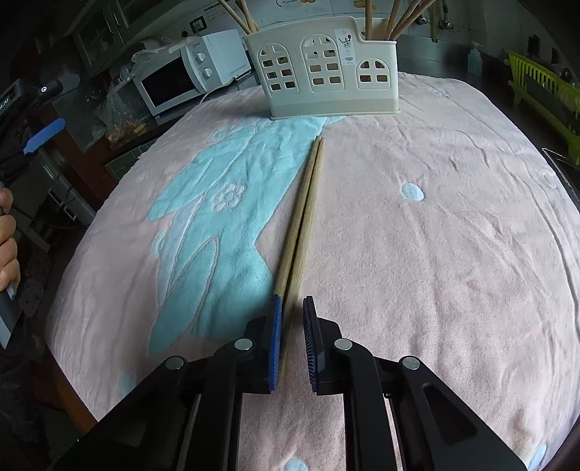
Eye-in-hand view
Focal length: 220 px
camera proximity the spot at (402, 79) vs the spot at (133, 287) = spot at (133, 287)
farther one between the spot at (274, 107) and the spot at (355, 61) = spot at (274, 107)
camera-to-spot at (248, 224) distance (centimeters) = 19
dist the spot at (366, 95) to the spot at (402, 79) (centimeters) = 24
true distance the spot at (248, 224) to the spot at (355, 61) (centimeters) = 24
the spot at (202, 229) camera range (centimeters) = 20
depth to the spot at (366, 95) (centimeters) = 23
